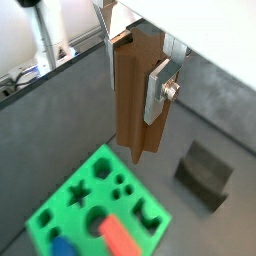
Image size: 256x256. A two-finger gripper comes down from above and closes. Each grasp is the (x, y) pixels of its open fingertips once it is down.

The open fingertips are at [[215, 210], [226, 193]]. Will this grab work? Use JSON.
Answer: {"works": false, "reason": "off_balance"}

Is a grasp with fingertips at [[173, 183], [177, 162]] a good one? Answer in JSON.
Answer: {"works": false, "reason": "off_balance"}

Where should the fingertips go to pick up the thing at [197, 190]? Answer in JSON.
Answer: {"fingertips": [[173, 174], [198, 173]]}

